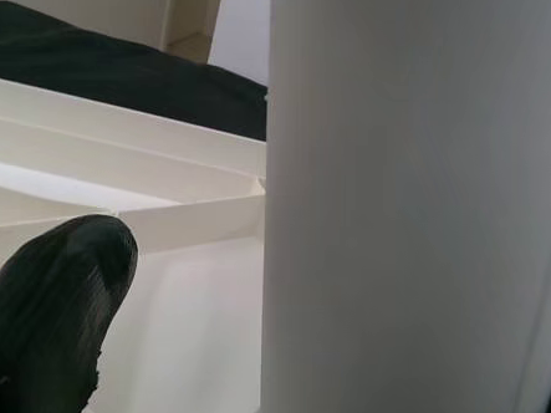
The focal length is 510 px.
In the actual world, the surface at [121, 299] is how far from the surface at [127, 248]? Use a full sentence. distance from the surface at [121, 299] to the surface at [127, 248] is roughly 0.9 cm
The surface at [115, 294] is how far from the camera? Use a full sentence. From where the picture was taken, the surface at [115, 294] is about 8.3 cm away.
How far from the camera would you say the surface at [88, 235] is? Use a full sentence. The depth of the surface at [88, 235] is 8.0 cm.
